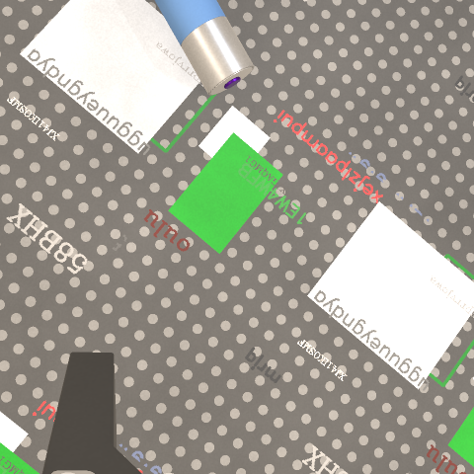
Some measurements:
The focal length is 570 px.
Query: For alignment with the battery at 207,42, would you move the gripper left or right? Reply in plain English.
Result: The battery at 207,42? right.
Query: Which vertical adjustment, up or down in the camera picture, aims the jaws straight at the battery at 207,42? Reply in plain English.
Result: The gripper should go up.
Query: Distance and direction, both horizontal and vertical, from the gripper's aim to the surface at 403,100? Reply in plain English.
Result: 13.4 cm to the right and 2.6 cm up, then it's aligned.
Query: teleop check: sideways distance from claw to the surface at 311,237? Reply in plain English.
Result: Maybe 9.1 cm to the right.
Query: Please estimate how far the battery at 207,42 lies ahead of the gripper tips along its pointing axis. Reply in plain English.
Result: Roughly 13.3 cm.
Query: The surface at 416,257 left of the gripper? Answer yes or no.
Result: no
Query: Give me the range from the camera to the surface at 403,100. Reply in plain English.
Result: That's 24.6 cm.
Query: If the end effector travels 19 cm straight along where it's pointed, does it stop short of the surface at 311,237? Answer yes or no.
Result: no
